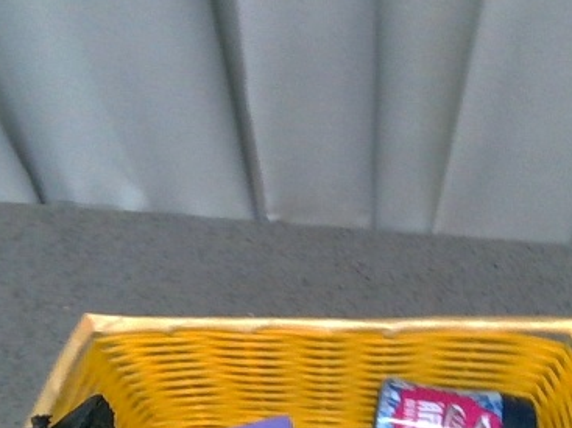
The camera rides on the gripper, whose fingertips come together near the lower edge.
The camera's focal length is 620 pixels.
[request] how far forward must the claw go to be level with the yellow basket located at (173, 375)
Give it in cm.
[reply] roughly 21.2cm
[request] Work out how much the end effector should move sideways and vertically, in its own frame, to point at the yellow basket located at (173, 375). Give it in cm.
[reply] left: 8.6cm; down: 14.7cm
